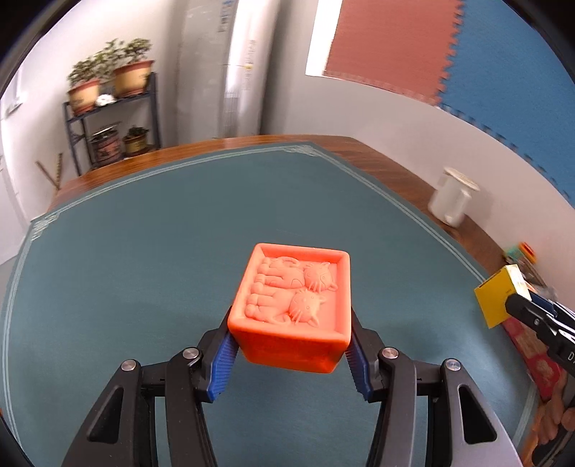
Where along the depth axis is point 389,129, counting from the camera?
around 597 mm
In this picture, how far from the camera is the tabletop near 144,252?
around 228 mm
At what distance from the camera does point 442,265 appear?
around 278 mm
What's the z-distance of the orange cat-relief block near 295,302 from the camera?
around 94 mm
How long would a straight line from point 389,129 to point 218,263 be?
around 687 mm
